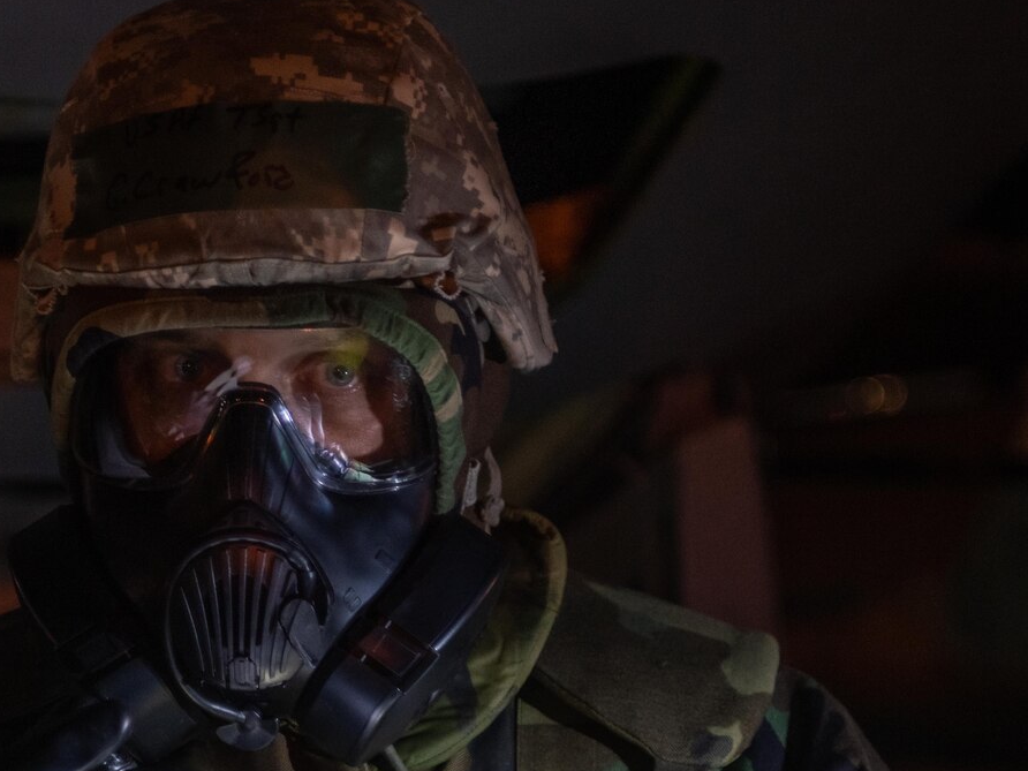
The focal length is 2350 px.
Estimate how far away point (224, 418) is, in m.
1.10
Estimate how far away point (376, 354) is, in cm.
112.4
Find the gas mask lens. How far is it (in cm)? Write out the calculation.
Location: (284, 361)
Edges: (81, 398), (422, 402)
Span in pixels = sqrt((422 - 81)^2 + (402 - 398)^2) = 341 px
Actual span ≈ 16.3 cm
Depth = focal length * actual span / span in pixels = 2350 * 16.3 / 341 = 112.3 cm
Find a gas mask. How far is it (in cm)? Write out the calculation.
Location: (261, 536)
Edges: (72, 402), (463, 683)
Span in pixels = sqrt((463 - 72)^2 + (683 - 402)^2) = 481 px
Actual span ≈ 22.6 cm
Depth = focal length * actual span / span in pixels = 2350 * 22.6 / 481 = 110.4 cm
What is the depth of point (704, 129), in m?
1.32
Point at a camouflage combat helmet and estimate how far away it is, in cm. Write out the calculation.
Location: (284, 195)
Edges: (53, 140), (537, 259)
Span in pixels = sqrt((537 - 53)^2 + (259 - 140)^2) = 498 px
Actual span ≈ 23.7 cm
Depth = focal length * actual span / span in pixels = 2350 * 23.7 / 498 = 111.8 cm
